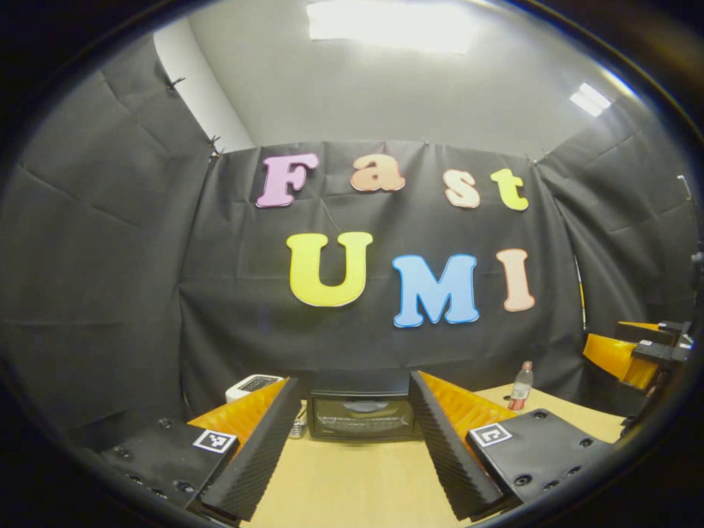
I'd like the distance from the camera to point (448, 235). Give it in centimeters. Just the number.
100.8

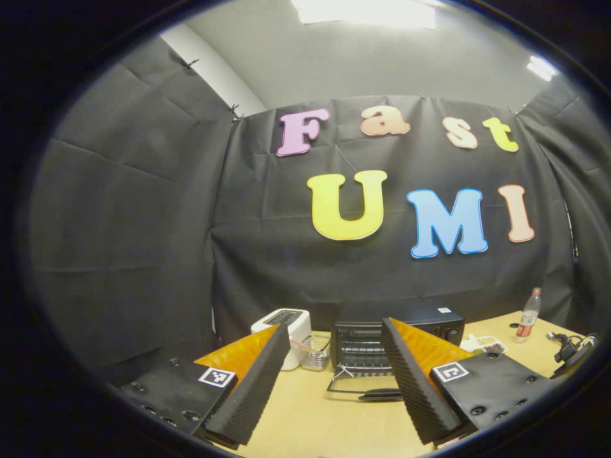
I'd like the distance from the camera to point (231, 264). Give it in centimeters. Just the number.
93.6

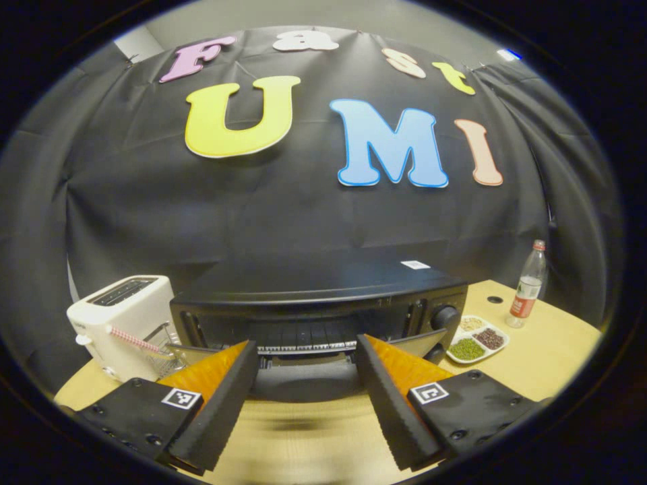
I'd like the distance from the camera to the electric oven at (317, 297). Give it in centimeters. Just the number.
19.6

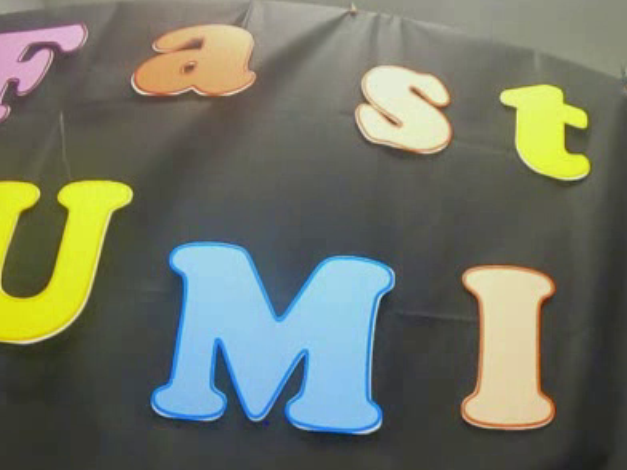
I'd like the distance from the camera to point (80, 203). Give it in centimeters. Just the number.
81.5

